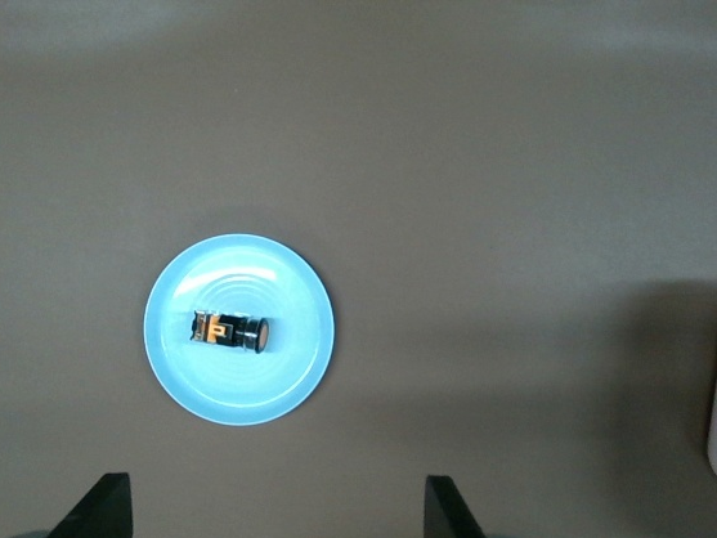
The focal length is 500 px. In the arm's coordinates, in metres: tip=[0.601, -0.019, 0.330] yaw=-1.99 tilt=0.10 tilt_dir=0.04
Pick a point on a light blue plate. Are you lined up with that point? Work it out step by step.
Light blue plate: pixel (234, 273)
Spot straight below the gripper: (314, 379)
Gap right in the picture ~ -0.076 m
Gap up in the picture ~ 0.105 m
Picture right, in the arm's axes = (cos(yaw), sin(yaw)) = (cos(-1.99), sin(-1.99)) = (-0.407, -0.913)
Picture up, in the arm's axes = (-sin(yaw), cos(yaw)) = (0.913, -0.407)
Move = gap right * picture right + gap up * picture up = -0.076 * (-0.407, -0.913) + 0.105 * (0.913, -0.407) = (0.127, 0.027) m
New position = tip + move = (0.601, -0.019) + (0.127, 0.027) = (0.728, 0.008) m
Distance to move = sqrt(0.127**2 + 0.027**2) = 0.130 m
Lined up (within 0.02 m)? 0.130 >= 0.02, so no
